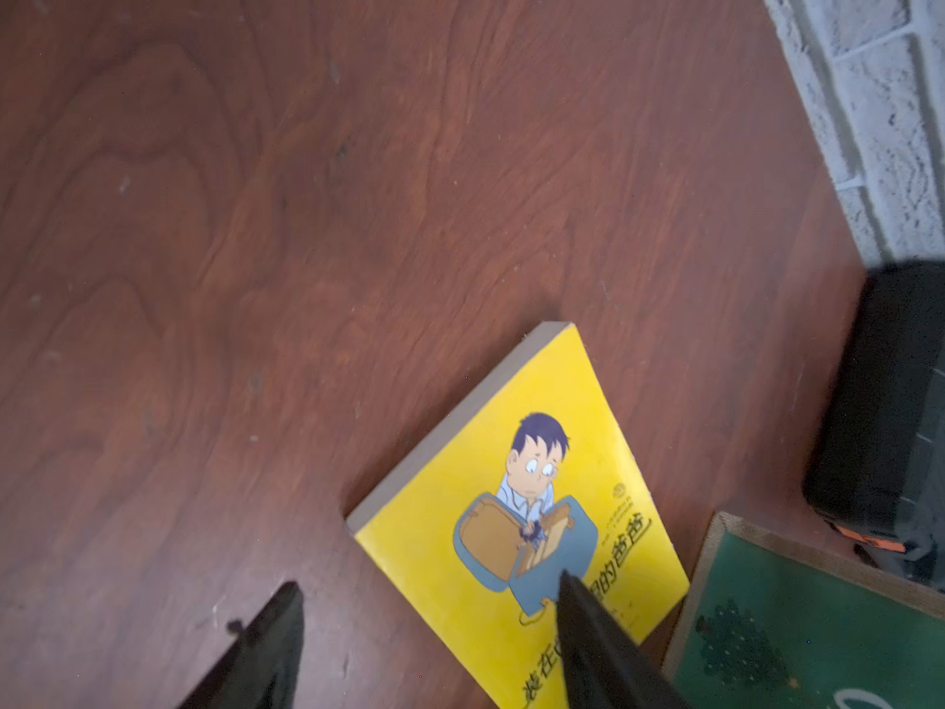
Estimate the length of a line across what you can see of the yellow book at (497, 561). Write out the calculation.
True size ~ 14.6 cm
Edge pixels: (427, 622), (629, 450)
Size in pixels = sqrt((629 - 427)**2 + (622 - 450)**2) = 265 px
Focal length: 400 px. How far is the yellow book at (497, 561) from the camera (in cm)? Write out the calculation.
Depth = focal length * true size / size in pixels = 400 * 14.6 / 265 = 22.0 cm
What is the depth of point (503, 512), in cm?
19.9
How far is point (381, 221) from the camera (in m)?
0.169
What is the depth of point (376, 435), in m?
0.178
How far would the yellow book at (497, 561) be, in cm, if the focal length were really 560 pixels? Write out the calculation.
Depth = focal length * true size / size in pixels = 560 * 14.6 / 265 = 30.9 cm
